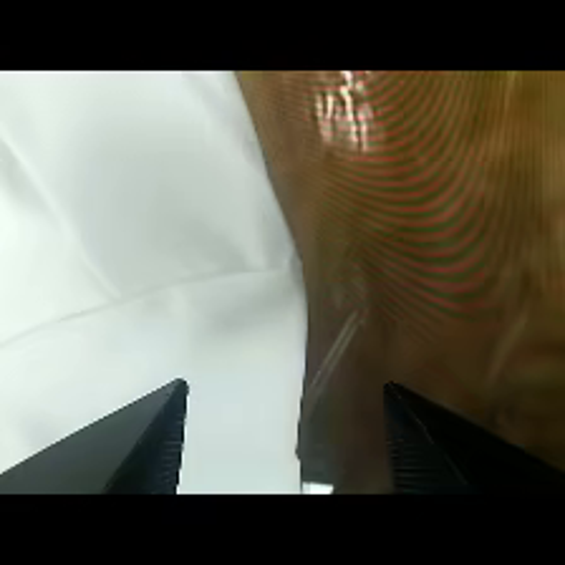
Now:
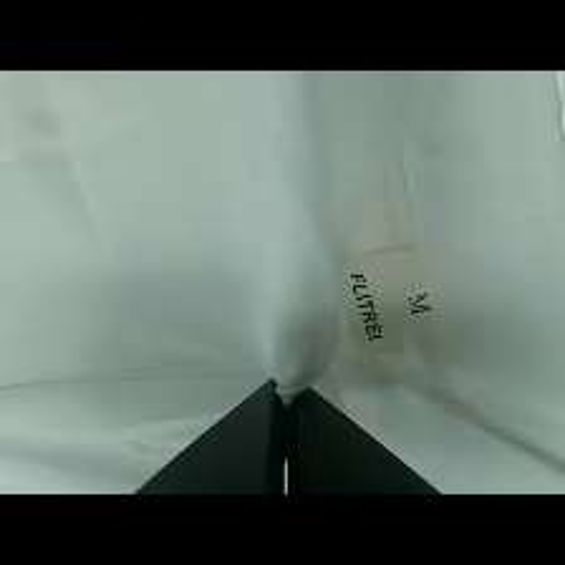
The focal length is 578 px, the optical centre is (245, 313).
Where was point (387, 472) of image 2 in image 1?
on the gripper
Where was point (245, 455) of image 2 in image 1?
on the gripper
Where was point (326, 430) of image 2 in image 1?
on the gripper
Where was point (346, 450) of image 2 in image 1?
on the gripper
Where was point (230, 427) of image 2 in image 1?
on the gripper
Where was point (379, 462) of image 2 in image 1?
on the gripper
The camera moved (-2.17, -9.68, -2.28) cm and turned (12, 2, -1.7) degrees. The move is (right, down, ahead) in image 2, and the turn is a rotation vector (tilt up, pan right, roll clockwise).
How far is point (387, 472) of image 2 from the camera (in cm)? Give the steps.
Same point in image 1: it moves with the camera, so can't triangulate
Depth by eye ≈ 10.8 cm
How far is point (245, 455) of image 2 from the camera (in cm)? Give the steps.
Same point in image 1: it moves with the camera, so can't triangulate
Depth by eye ≈ 11.6 cm
